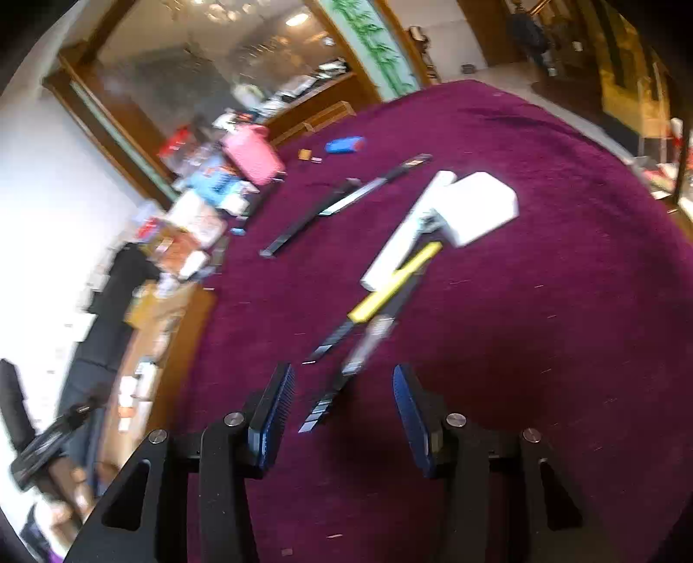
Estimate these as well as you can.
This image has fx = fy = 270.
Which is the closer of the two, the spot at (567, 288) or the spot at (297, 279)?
The spot at (567, 288)

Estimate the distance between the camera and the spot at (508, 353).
12.5 cm

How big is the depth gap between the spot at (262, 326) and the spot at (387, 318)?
7.9 cm

